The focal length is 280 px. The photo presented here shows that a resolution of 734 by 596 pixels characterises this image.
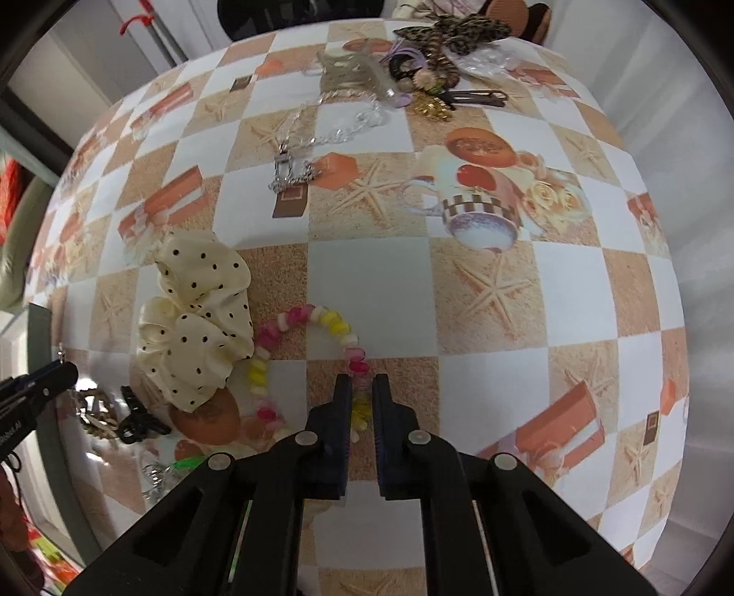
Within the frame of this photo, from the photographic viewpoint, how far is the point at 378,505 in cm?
12.4

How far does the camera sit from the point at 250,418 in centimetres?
13.6

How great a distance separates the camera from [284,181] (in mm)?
162

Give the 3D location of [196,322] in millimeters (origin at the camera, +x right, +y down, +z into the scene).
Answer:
(-71, 4, 108)

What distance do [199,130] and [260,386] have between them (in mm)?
224

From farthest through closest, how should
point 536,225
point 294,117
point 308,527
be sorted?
point 294,117 > point 536,225 > point 308,527

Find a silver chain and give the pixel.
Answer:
(321, 133)

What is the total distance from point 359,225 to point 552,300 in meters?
0.12

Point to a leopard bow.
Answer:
(452, 30)

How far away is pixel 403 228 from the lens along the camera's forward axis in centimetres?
15.1

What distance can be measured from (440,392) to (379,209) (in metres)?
0.10

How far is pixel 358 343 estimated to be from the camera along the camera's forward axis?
5.54 inches

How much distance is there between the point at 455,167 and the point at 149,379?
0.793ft

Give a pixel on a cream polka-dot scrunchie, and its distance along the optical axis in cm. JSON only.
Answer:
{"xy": [197, 316], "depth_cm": 11.0}

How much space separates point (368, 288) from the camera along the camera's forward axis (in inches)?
5.74

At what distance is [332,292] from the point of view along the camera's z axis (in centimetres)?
14.7

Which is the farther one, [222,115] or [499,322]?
[222,115]

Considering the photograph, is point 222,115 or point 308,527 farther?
point 222,115

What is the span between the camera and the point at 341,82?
0.581 feet

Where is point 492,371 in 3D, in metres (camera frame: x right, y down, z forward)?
(0.069, 0.030, 0.134)
